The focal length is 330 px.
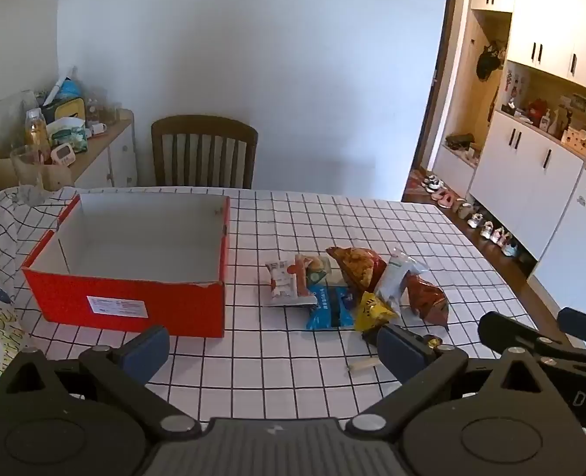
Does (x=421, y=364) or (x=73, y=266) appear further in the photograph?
(x=73, y=266)

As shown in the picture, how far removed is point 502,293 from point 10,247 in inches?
38.89

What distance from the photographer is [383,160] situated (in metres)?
1.427

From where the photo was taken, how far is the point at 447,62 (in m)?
2.528

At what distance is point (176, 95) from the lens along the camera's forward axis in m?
1.126

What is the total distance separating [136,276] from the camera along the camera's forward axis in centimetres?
46.9

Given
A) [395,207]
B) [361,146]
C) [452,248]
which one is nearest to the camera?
[452,248]

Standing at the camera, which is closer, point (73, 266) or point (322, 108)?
point (73, 266)

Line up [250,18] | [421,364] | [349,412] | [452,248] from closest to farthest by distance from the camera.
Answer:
[421,364]
[349,412]
[452,248]
[250,18]

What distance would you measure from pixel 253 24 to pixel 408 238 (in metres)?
0.944

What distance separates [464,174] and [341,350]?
2678 millimetres

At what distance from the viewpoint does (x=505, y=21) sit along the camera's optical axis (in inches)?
74.15

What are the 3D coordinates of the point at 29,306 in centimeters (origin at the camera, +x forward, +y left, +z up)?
(36.9, 40.1, -10.2)

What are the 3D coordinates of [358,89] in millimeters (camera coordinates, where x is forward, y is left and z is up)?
(1219, -273, 607)

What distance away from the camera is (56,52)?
880 mm

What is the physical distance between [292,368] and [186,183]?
1099 millimetres

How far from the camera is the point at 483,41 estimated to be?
2290 mm

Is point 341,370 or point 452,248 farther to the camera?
point 452,248

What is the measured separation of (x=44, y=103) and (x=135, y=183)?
52.0 cm

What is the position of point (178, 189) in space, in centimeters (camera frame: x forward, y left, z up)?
(71.6, 26.2, 11.4)

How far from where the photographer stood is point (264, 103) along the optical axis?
1204 mm

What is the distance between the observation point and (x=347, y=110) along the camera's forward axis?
49.97 inches

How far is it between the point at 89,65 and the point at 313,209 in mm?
1072
